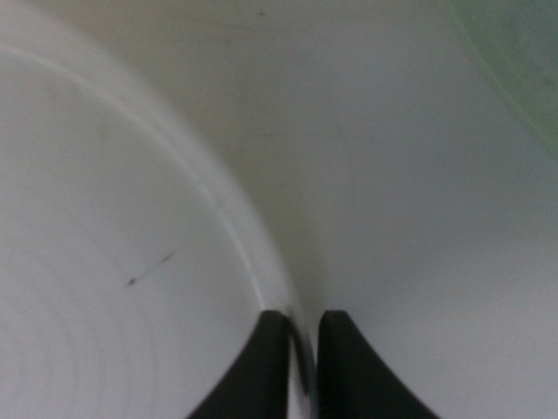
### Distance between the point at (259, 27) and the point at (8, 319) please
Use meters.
0.092

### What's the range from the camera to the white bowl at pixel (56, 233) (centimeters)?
12.2

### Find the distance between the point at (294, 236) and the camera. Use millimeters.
124

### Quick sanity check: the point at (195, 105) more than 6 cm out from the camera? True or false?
true

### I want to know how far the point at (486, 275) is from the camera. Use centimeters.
12.2

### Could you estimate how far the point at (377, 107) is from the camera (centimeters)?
11.6

